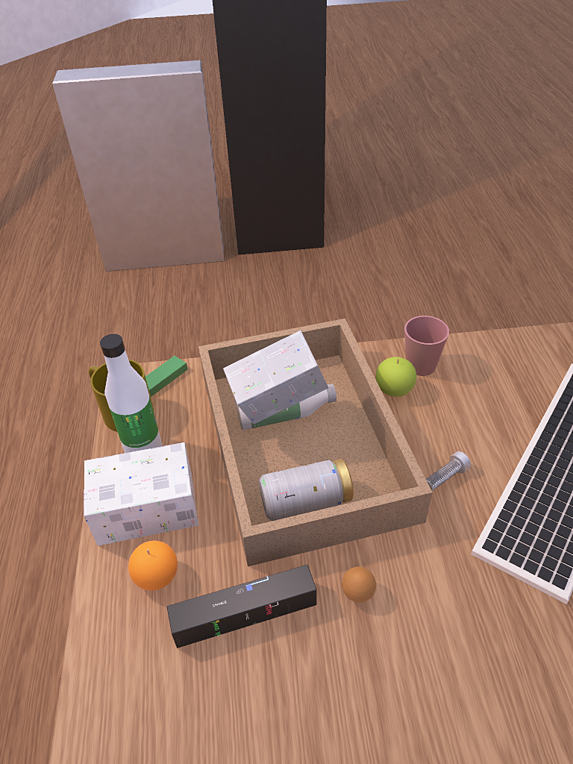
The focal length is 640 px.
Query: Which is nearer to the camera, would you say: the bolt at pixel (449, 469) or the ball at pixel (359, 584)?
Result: ball
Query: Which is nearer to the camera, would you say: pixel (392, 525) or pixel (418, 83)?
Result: pixel (392, 525)
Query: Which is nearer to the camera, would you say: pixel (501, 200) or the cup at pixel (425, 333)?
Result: cup at pixel (425, 333)
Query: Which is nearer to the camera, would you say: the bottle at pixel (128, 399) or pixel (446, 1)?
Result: bottle at pixel (128, 399)
